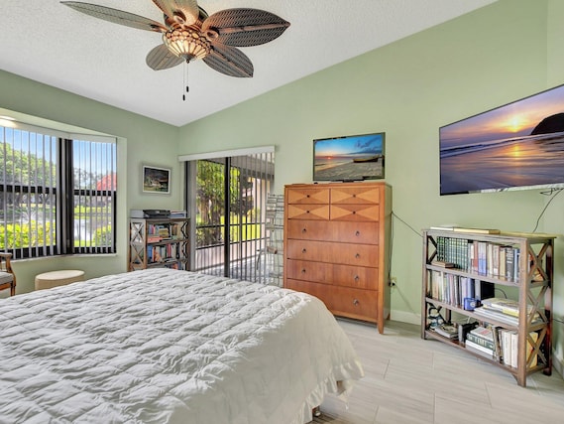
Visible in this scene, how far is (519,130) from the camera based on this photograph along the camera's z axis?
2.00 m

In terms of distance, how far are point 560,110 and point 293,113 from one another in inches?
99.3

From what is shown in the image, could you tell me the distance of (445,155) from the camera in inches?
100

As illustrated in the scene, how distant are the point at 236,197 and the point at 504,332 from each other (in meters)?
3.50

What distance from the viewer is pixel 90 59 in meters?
2.66

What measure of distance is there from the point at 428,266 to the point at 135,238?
142 inches

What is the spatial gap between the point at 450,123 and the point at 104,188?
4249mm

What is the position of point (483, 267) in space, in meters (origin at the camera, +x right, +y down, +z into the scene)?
(1.58, 0.44, 2.18)

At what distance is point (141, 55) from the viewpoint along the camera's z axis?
105 inches

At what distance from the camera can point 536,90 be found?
2.39 m

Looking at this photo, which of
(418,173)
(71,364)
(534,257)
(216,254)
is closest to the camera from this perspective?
(71,364)

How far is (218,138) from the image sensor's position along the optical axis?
418 centimetres

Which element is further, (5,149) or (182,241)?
(182,241)

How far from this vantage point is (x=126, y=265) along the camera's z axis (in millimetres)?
3861

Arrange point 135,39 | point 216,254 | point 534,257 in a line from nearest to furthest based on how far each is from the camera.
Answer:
point 534,257
point 135,39
point 216,254

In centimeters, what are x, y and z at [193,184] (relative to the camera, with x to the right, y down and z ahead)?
(-144, -45, 459)

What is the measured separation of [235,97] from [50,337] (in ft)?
11.1

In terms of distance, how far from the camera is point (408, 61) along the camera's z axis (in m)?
2.92

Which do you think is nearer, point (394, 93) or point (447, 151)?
point (447, 151)

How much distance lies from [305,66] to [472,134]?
1.92 m

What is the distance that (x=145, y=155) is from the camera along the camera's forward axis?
161 inches

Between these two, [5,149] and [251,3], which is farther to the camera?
[5,149]

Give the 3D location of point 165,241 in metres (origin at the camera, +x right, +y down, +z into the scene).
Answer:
(-1.65, 0.42, 3.97)
